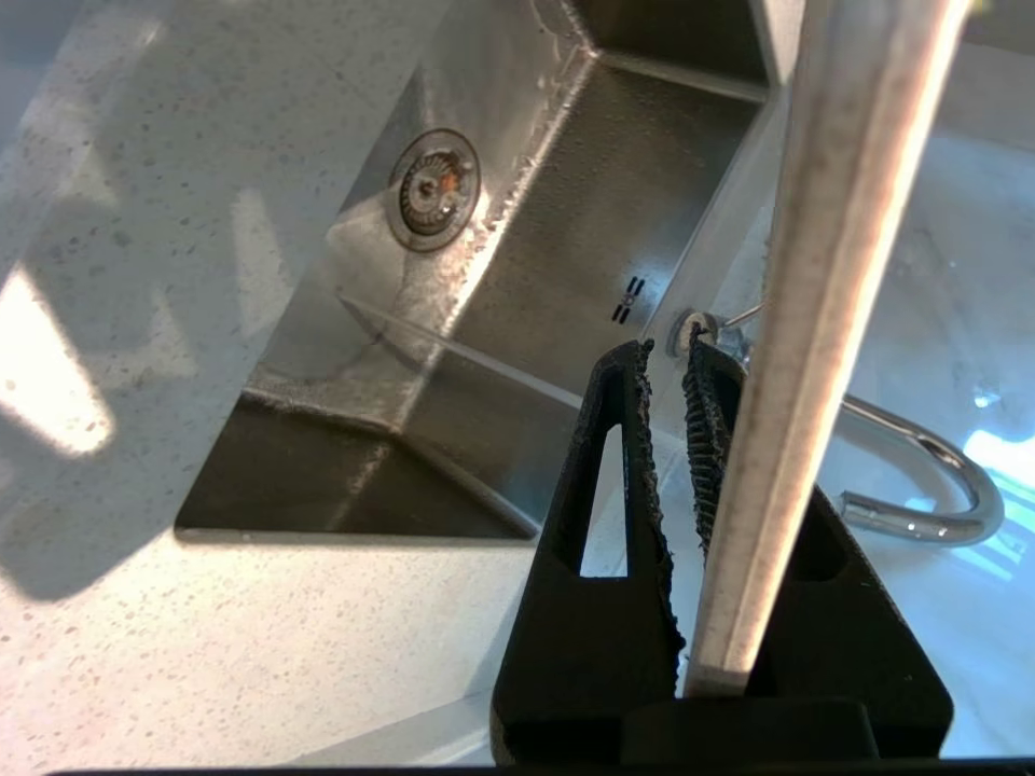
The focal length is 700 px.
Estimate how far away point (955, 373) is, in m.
0.691
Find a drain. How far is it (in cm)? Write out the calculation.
Location: (432, 190)
Edges: (433, 130), (433, 249)
Size in pixels = 249 − 130 = 119 px
Physical size ≈ 11.1 cm
Distance from the camera = focal length × physical size ÷ size in pixels = 700 × 11.1 ÷ 119 = 65.3 cm
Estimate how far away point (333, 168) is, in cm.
29.9
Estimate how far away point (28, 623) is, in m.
0.265
